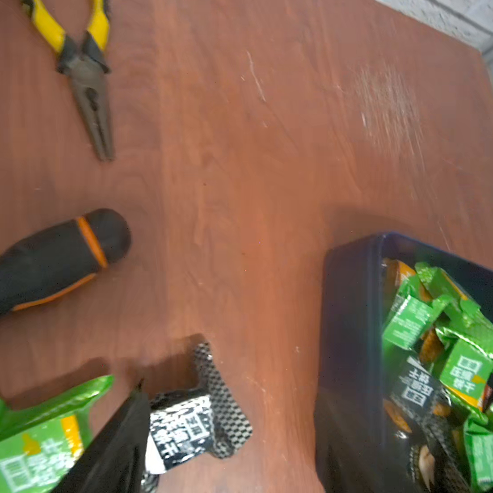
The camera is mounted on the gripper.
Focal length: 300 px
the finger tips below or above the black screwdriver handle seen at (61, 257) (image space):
below
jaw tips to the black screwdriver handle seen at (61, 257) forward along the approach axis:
75 millimetres
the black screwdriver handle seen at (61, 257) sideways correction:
92 millimetres to the left
